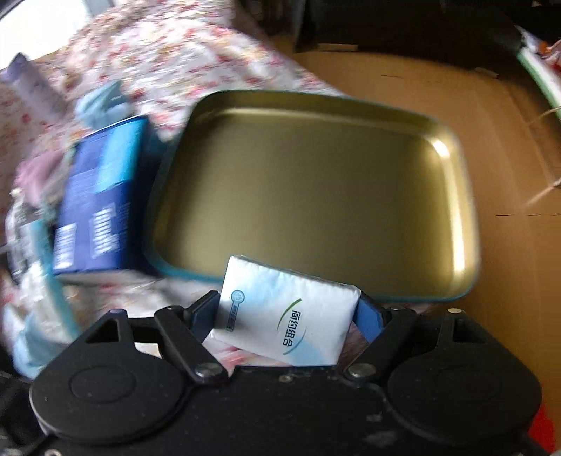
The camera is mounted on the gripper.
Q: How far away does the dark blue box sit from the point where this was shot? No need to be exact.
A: 7 inches
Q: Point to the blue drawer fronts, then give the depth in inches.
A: I can't spot any blue drawer fronts.
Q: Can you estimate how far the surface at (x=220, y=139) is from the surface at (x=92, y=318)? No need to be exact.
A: 10 inches
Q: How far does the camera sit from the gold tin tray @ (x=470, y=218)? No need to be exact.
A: 9 inches
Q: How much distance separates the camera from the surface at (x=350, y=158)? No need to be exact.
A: 11 inches
